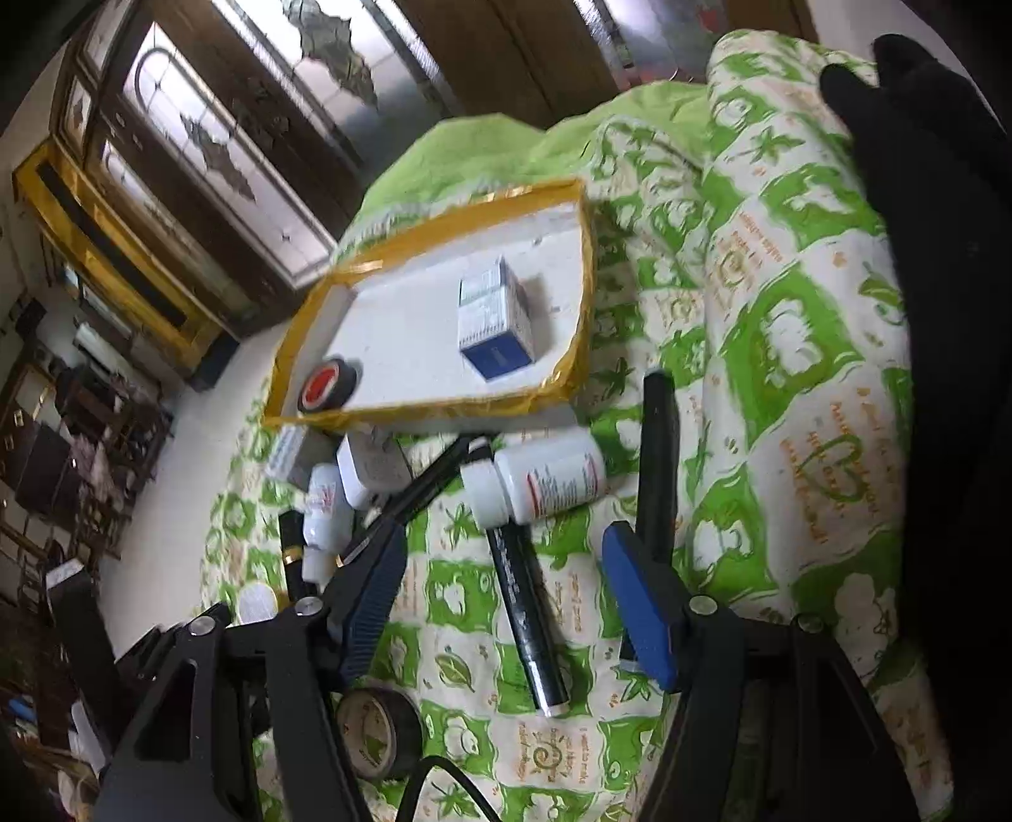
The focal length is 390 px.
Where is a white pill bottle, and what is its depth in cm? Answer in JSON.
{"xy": [532, 480], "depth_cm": 16.2}
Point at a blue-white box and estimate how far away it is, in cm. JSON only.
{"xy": [493, 324], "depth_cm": 21.2}
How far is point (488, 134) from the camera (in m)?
0.389
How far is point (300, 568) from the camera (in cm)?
22.9
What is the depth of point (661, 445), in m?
0.171
